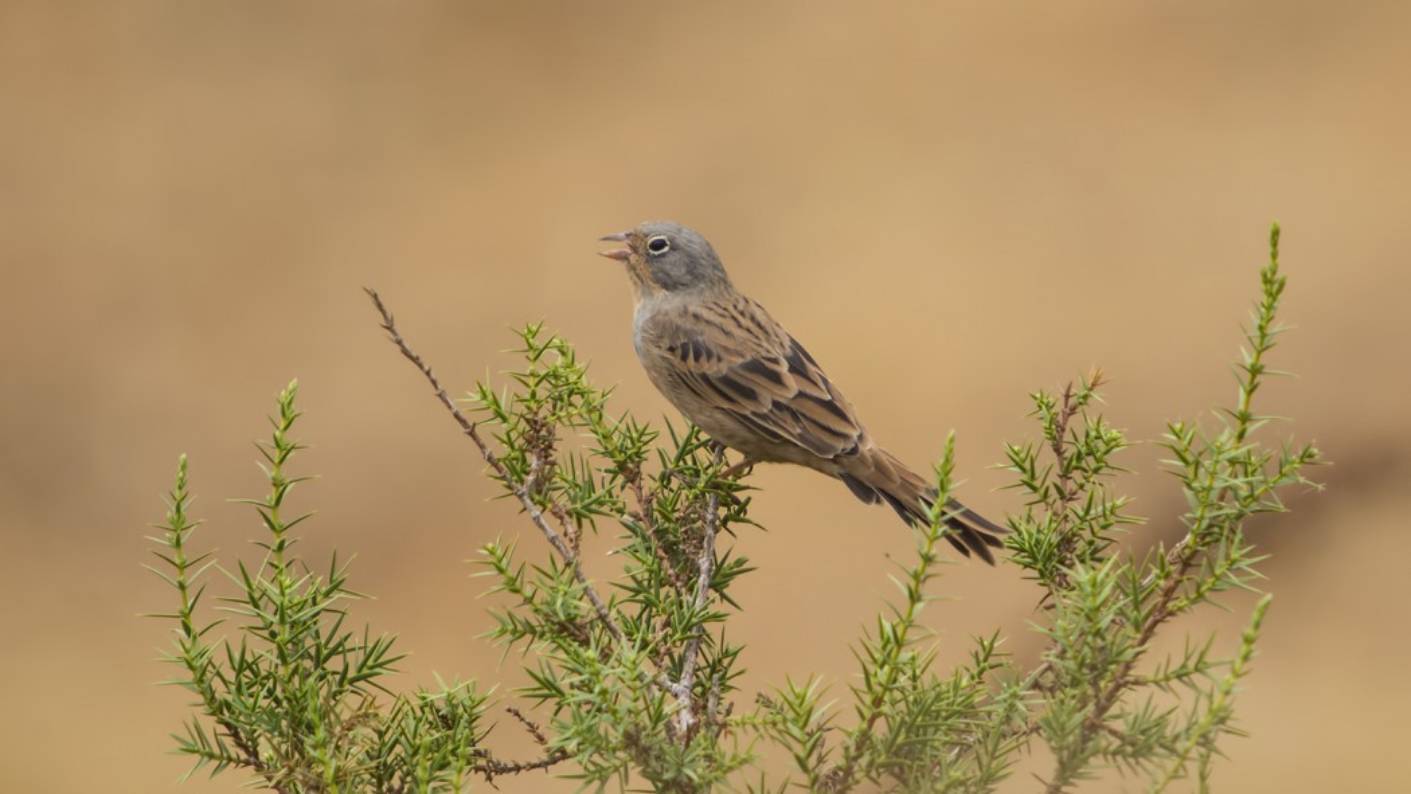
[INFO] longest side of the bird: 15 cm
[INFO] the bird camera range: 57 cm
